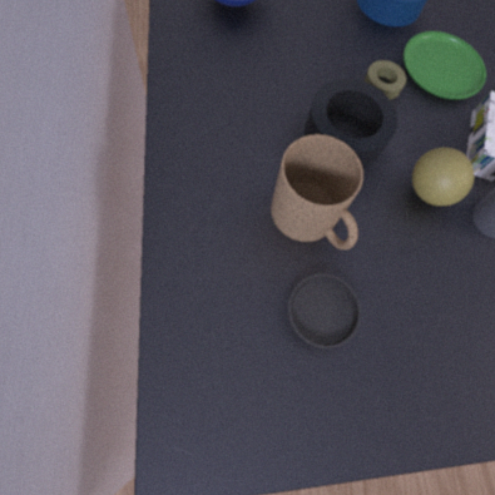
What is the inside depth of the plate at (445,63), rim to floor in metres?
0.008

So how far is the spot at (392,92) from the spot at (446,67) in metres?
0.128

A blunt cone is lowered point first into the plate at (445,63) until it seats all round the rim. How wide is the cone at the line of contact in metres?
0.127

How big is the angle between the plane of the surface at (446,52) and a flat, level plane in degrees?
0

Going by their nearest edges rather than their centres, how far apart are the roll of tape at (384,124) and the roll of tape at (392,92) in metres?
0.032

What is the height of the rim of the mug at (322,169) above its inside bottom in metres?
0.099

